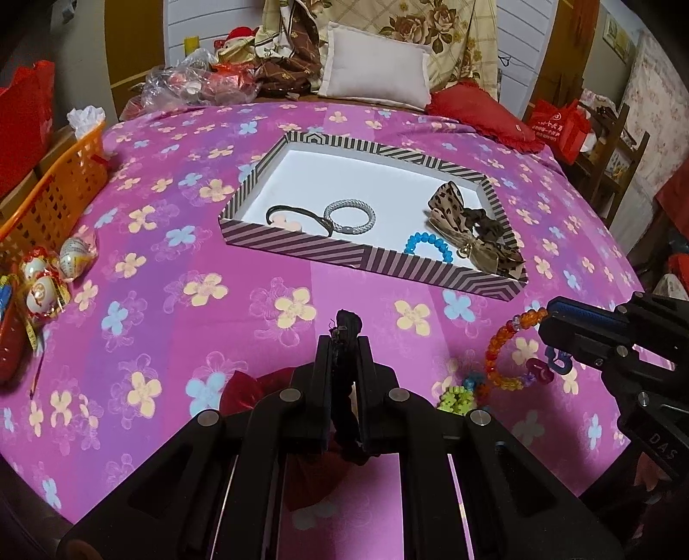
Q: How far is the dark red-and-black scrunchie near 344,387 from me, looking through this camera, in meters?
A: 0.107
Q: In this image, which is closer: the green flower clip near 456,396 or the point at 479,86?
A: green flower clip near 456,396
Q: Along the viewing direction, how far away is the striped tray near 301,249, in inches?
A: 9.8
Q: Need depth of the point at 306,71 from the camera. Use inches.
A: 25.8
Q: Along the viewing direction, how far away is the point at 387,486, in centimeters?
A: 14.8
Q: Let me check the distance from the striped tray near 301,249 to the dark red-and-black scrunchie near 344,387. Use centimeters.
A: 16.7
